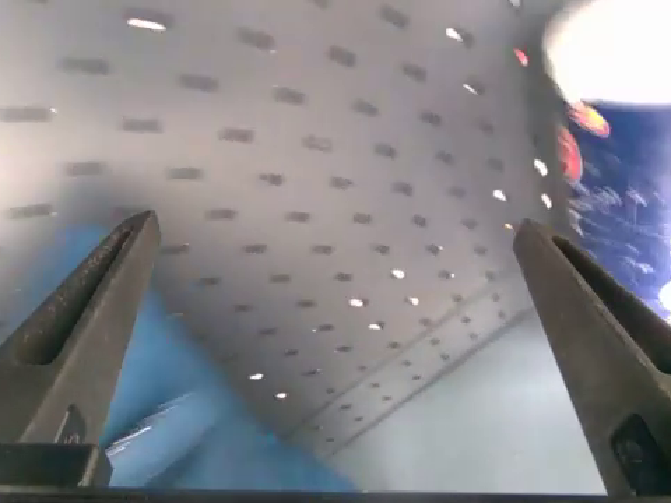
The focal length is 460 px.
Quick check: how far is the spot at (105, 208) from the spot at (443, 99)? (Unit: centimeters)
It's about 15.2 centimeters.

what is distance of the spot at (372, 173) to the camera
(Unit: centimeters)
21.6 centimeters, roughly.

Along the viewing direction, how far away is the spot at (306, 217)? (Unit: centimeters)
Its depth is about 21.3 centimeters.

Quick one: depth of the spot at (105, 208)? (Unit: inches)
Approximately 6.6 inches.

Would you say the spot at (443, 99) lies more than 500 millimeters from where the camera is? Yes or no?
No

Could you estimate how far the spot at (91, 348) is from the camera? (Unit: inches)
3.2 inches.

